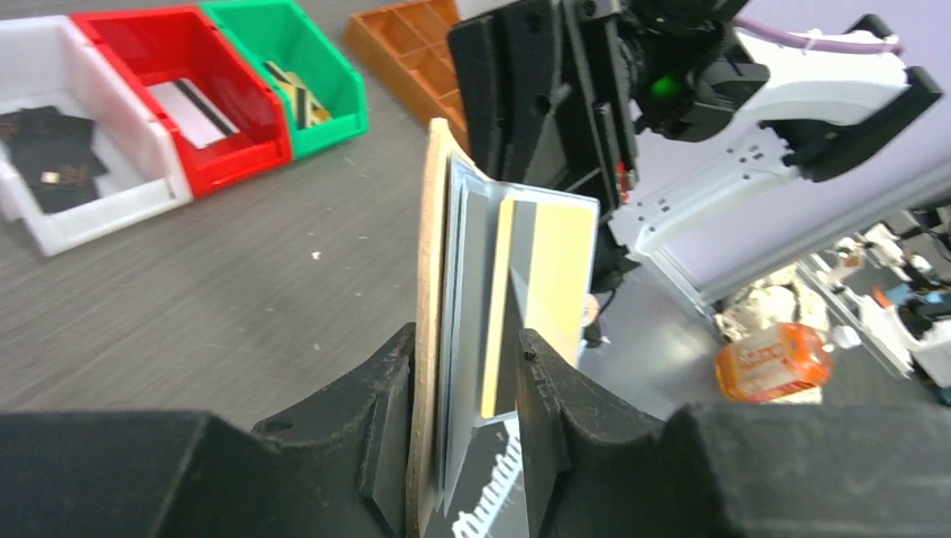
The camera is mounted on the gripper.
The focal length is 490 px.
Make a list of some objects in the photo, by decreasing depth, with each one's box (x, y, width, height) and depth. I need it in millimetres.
brown compartment tray: [344, 0, 124, 148]; 768 mm
orange plastic bottle: [715, 323, 118, 79]; 734 mm
green plastic bin: [200, 0, 169, 160]; 596 mm
red plastic bin: [72, 6, 221, 191]; 494 mm
white plastic bin: [0, 16, 193, 240]; 436 mm
black card: [10, 138, 98, 54]; 435 mm
black card: [30, 183, 69, 31]; 414 mm

